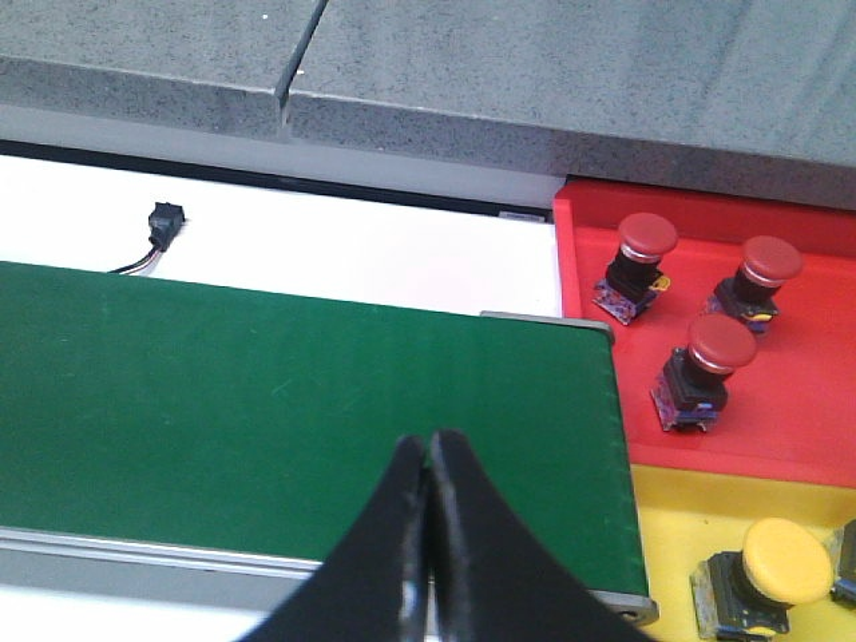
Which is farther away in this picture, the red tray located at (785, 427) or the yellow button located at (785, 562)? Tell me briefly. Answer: The red tray is the more distant one.
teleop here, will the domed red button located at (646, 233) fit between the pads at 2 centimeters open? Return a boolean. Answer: False
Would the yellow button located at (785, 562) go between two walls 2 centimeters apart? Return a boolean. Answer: False
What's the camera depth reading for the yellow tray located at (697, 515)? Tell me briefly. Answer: Estimated at 38.2 centimeters.
